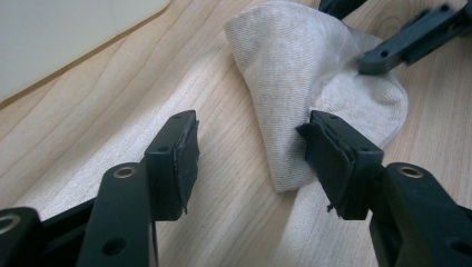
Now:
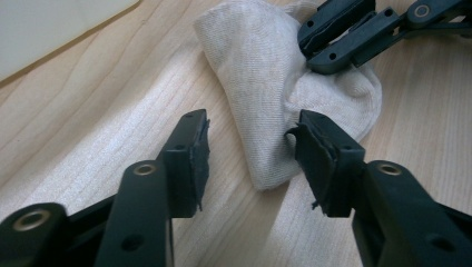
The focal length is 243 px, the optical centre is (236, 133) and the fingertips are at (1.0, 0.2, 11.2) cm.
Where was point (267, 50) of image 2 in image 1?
[295, 55]
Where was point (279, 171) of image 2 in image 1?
[300, 174]
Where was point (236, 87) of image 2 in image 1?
[262, 90]
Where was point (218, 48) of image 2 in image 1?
[246, 50]
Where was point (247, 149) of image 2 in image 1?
[269, 151]
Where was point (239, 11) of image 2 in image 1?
[270, 15]
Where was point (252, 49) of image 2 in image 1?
[280, 53]
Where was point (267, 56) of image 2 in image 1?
[295, 60]
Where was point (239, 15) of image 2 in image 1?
[270, 18]
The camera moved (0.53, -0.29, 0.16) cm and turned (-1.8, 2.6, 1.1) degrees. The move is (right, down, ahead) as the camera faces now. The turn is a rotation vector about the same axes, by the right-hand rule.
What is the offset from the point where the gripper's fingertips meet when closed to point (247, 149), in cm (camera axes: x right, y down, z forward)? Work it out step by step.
In image 1: (269, 151)
Lens distortion: small
Without the rotation = (269, 151) rotated by (1.8, -2.6, -1.1) degrees = (258, 143)
Parallax in x = 258 - 247 = 11 px
Pixels from centre = 258 - 236 = 22 px
Depth = (focal length * move right - pixels from centre * move ahead) / parallax = (243 * 0.53 - 22 * 0.16) / 11 = (128.79 - 3.52) / 11 = 125.27 / 11 = 11.4 cm
Right of the camera = (x - centre x) * depth / focal length = (247 - 236) * 11.4 / 243 = 0.5 cm
Down from the camera = (y - centre y) * depth / focal length = (149 - 133) * 11.4 / 243 = 0.8 cm
From the fingertips = (right, down, depth) - fingertips = (0.5, 0.8, 11.4) - (1.0, 0.2, 11.2) = (-0.5, 0.6, 0.2) cm
Is that point where the fingertips would close? yes
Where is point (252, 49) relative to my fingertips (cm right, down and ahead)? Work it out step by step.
In image 1: (280, 53)
Lens distortion: small, but the point shifts too little to triangulate reliably
Estimated depth: about 10.4 cm
Right of the camera = (x - centre x) * depth / focal length = (252 - 236) * 10.4 / 243 = 0.7 cm
Down from the camera = (y - centre y) * depth / focal length = (49 - 133) * 10.4 / 243 = -3.6 cm
From the fingertips = (right, down, depth) - fingertips = (0.7, -3.6, 10.4) - (1.0, 0.2, 11.2) = (-0.3, -3.8, -0.8) cm
Is that point where the fingertips would close? no
